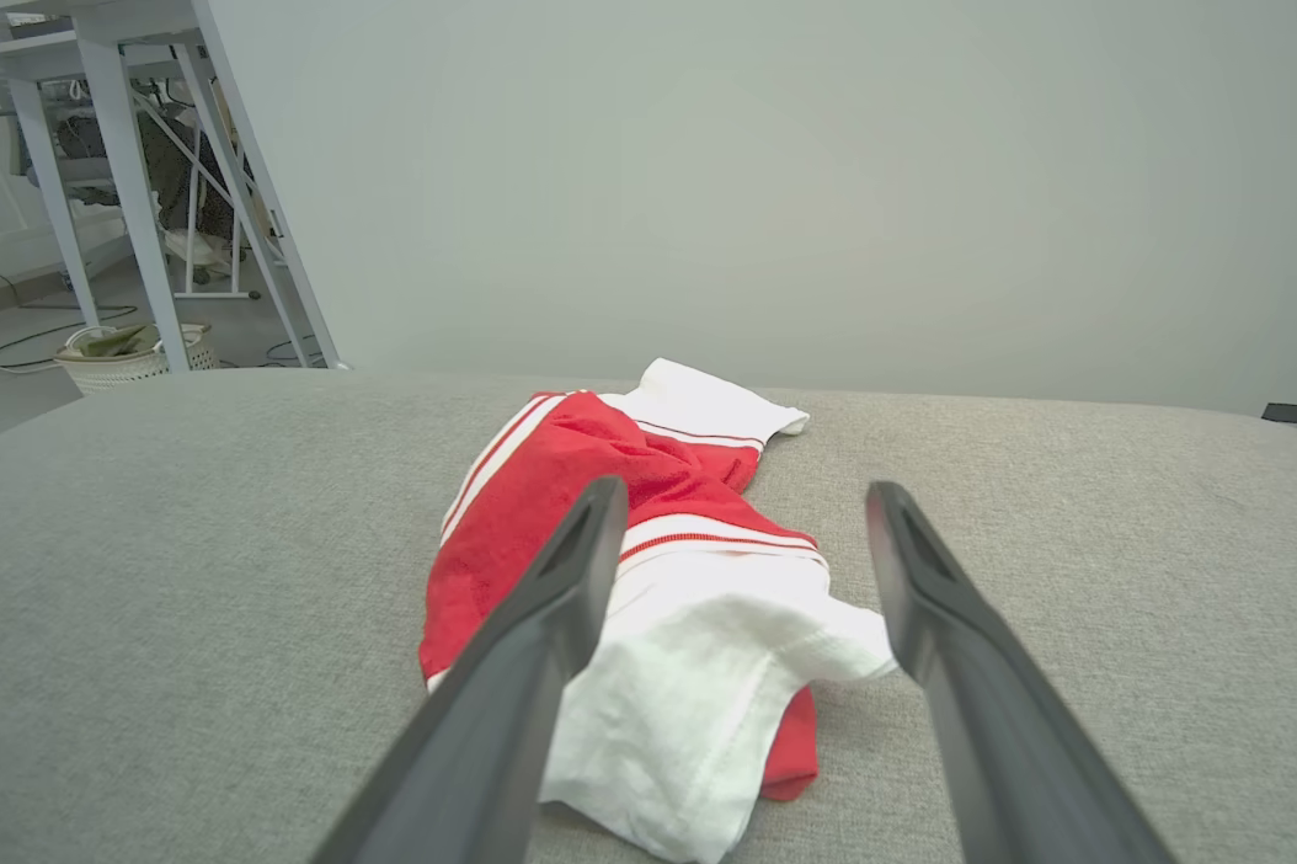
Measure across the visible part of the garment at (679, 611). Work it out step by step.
Real size ≈ 17.9 cm
Endpoints: (501, 433), (814, 747)
Size in pixels = √((814 − 501)² + (747 − 433)²) = 443 px
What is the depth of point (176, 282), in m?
2.16
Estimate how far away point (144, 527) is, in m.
0.33
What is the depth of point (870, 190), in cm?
57.3
